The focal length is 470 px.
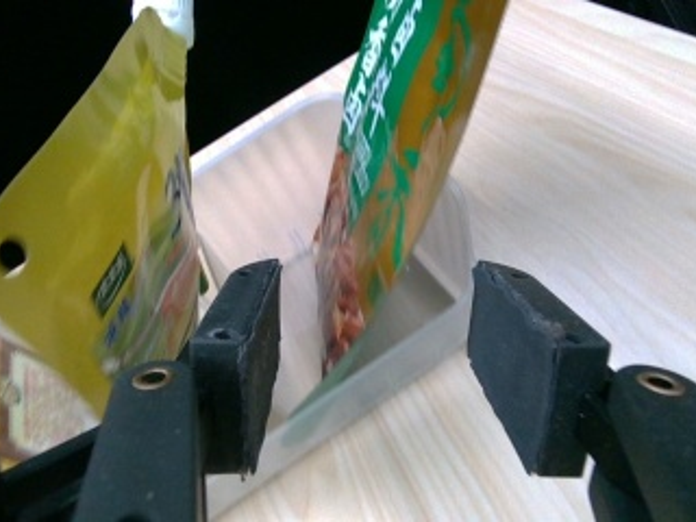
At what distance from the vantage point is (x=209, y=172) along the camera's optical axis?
26.6 cm

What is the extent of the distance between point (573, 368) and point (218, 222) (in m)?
0.245

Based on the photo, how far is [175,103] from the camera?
6.15 inches

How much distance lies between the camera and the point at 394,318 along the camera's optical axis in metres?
0.279

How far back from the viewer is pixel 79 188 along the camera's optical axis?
111 millimetres

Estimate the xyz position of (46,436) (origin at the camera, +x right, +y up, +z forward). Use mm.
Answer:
(-123, -72, 187)

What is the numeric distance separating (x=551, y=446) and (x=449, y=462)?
0.160 meters

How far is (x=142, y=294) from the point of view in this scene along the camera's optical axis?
141 mm

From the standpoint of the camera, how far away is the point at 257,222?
0.978ft

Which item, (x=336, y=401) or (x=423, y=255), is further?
(x=423, y=255)

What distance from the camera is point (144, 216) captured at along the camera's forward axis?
137 mm

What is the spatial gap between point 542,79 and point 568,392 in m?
0.339

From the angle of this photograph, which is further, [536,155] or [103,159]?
[536,155]

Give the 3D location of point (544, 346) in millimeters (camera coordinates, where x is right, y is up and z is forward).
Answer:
(31, -13, 75)

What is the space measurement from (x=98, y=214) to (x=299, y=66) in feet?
2.717

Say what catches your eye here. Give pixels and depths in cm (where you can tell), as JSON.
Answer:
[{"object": "yellow spouted pouch", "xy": [85, 240], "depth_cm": 11.4}, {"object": "clear plastic tray", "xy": [414, 327]}, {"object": "green snack pouch", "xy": [403, 142]}]

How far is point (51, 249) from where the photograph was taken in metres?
0.105

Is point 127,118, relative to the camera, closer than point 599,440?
No
